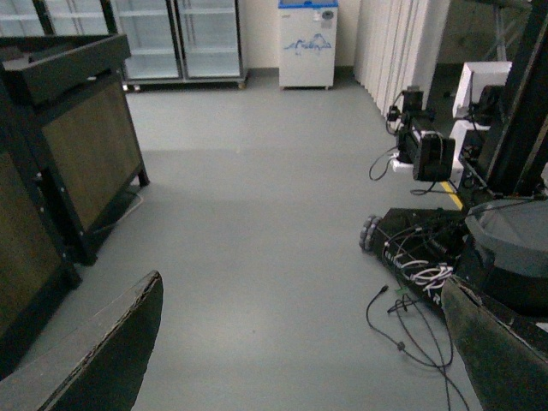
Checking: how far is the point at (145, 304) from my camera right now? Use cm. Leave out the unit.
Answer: 8.7
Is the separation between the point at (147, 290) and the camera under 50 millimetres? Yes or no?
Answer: No.
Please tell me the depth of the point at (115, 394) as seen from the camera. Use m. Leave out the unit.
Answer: 0.077
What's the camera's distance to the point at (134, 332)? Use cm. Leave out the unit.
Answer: 8.2
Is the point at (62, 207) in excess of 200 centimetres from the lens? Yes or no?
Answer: No.
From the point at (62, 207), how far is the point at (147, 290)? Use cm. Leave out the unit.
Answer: 126.4
